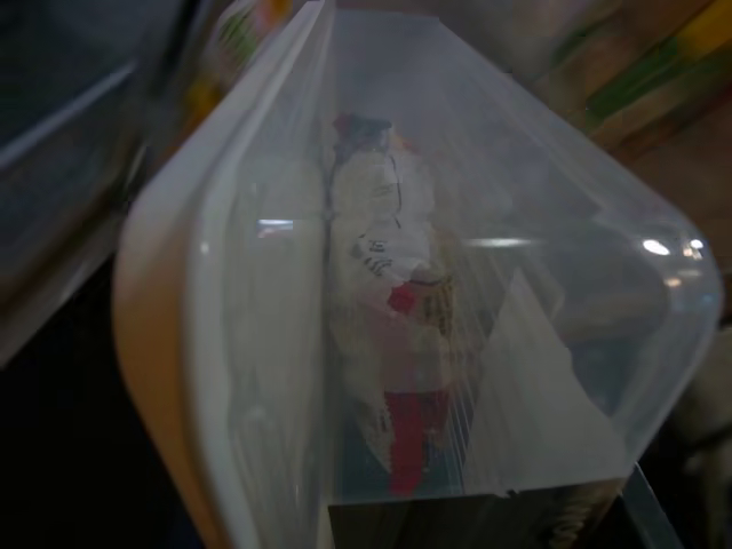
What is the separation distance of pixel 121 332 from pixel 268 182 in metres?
0.04

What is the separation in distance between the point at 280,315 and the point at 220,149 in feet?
0.11

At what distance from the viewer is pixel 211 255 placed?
0.07 m

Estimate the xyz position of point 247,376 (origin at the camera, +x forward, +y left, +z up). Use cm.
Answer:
(7.6, 2.0, -1.7)

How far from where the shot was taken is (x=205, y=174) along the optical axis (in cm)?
7.9

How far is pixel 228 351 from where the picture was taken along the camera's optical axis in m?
0.07

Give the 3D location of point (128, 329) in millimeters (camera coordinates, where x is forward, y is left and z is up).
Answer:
(62, 33, -8)

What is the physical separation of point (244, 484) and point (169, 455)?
16 millimetres

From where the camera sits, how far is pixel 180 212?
0.231ft

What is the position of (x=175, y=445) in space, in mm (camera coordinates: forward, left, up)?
(64, 27, -24)

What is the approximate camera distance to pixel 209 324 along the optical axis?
6.5 centimetres

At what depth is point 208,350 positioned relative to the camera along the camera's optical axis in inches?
2.52

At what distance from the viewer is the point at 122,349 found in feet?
0.21

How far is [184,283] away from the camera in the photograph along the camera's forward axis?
0.207 feet

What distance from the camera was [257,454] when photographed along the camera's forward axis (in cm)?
8.1

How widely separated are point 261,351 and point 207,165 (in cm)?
3.4
